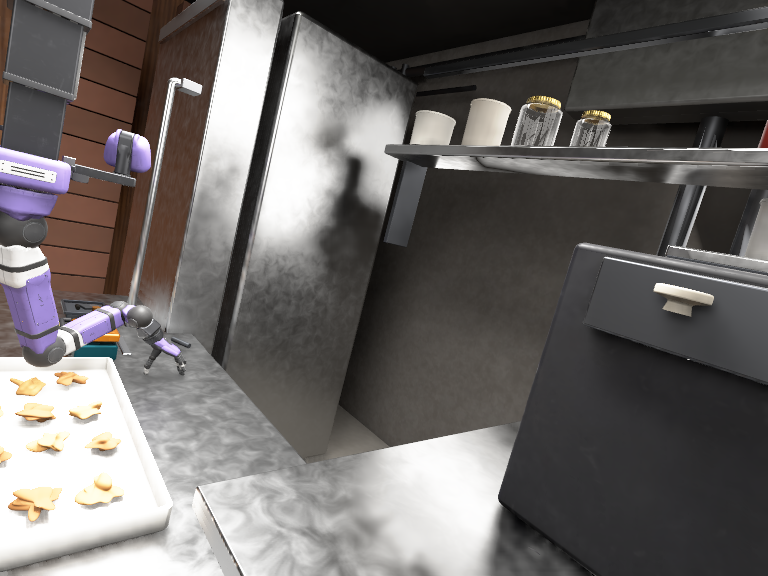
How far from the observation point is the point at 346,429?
332.8 cm

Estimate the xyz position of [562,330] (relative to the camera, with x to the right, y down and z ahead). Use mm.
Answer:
(324, 77, 771)

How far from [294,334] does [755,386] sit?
2.161 metres

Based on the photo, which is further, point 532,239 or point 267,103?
point 532,239

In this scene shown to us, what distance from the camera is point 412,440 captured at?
306.7 centimetres

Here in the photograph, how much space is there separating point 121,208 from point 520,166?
11.068ft

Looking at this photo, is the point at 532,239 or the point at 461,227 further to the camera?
the point at 461,227

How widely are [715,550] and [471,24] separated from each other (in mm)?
3028

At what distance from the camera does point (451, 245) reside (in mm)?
2986

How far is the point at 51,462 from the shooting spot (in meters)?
0.968

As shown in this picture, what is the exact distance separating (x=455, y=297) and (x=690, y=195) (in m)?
1.449

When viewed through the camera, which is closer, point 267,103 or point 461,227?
point 267,103

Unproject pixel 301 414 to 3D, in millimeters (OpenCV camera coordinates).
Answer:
(-515, 790, 2655)

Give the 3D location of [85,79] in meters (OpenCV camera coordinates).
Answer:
(-2.214, -1.547, 3.155)

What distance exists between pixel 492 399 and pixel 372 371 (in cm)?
113.6

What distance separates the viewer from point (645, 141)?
83.87 inches

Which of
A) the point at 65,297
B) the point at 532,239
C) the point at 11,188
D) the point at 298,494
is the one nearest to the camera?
the point at 298,494

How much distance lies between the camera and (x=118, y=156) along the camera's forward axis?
1.170 meters

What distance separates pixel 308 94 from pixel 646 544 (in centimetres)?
218.3

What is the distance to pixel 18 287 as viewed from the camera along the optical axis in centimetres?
108.8

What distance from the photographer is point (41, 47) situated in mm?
981

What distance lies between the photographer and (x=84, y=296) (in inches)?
86.85

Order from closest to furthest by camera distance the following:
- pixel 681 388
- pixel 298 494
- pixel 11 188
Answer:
pixel 681 388 < pixel 298 494 < pixel 11 188
